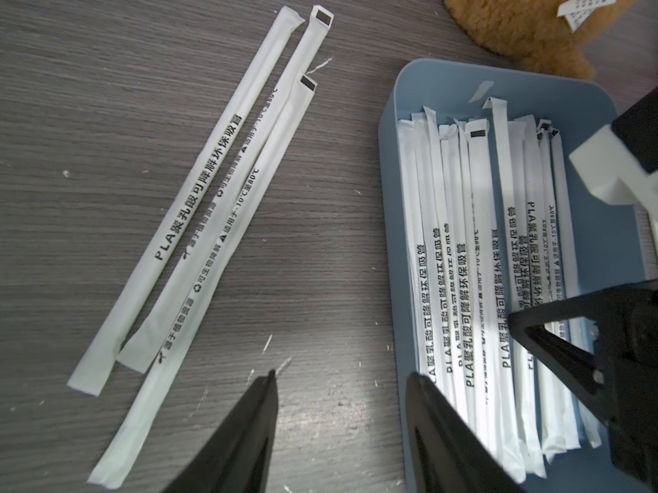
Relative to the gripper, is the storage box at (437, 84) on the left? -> Nope.
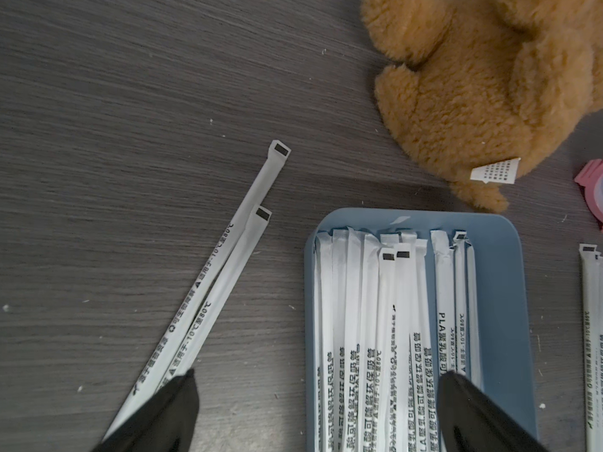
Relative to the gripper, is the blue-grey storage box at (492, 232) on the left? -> Nope.
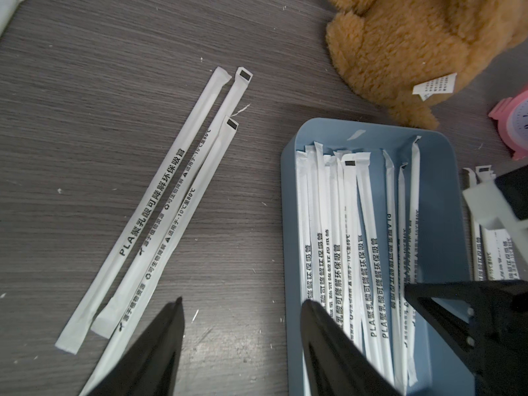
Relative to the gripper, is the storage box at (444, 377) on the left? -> Nope.
